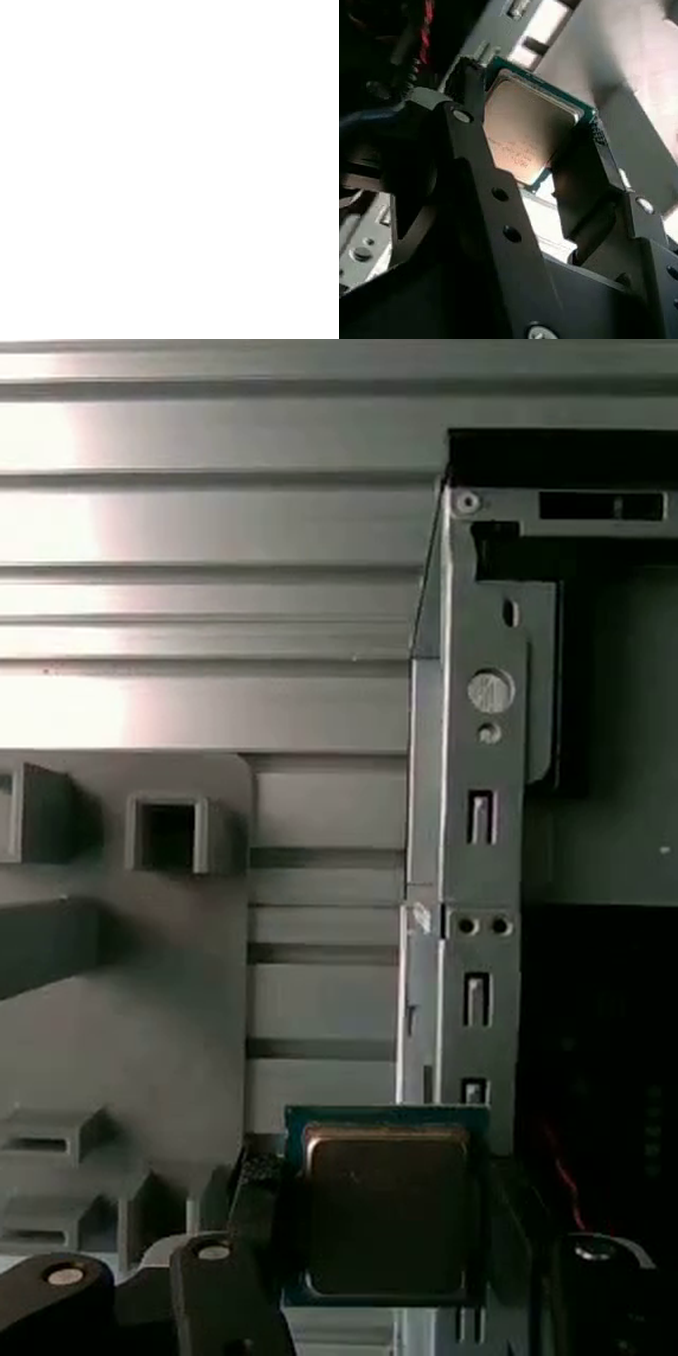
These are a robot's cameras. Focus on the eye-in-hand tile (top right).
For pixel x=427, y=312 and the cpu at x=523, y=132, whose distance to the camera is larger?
Farther: the cpu at x=523, y=132
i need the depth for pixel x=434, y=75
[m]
The depth is 0.17 m.
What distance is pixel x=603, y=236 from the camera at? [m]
Its depth is about 0.12 m.
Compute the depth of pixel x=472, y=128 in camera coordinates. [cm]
11 cm.
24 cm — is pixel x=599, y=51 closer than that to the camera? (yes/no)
no
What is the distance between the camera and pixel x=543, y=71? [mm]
Around 345 mm.
